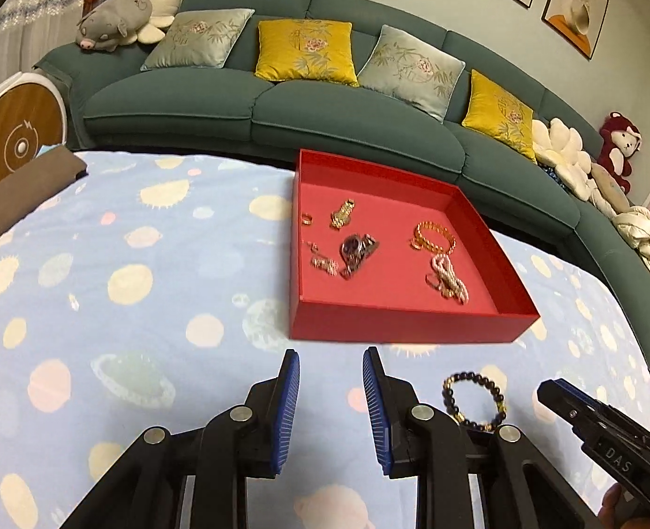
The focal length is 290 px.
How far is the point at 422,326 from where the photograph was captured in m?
0.214

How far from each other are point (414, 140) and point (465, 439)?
0.921 meters

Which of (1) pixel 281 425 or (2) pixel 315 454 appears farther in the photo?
(2) pixel 315 454

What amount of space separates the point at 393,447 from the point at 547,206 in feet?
4.073

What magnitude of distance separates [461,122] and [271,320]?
135.6 cm

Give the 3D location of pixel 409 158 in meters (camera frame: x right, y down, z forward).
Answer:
(0.263, -0.337, 0.845)

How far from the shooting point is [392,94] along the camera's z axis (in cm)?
106.4

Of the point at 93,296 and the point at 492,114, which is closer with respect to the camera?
the point at 93,296

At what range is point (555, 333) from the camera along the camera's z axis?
0.962 ft

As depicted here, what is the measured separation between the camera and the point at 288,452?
6.07 inches

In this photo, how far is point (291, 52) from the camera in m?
0.937

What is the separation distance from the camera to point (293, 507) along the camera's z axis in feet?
0.419

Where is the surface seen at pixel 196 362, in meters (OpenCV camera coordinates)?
(-0.091, 0.068, 0.182)

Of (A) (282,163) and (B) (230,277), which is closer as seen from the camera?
(B) (230,277)

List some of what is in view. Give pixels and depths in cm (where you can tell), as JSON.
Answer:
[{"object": "gold band", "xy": [342, 214]}, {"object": "red tray", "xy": [406, 330], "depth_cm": 21.6}, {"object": "watch", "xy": [356, 248], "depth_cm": 28.1}, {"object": "desk", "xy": [119, 300], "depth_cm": 19.8}, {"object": "pearl strand", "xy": [448, 279]}, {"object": "gold chain bracelet", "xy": [434, 241]}]

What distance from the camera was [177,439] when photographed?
6.8cm

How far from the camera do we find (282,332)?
21.8 centimetres

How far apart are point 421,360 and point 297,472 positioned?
0.136m
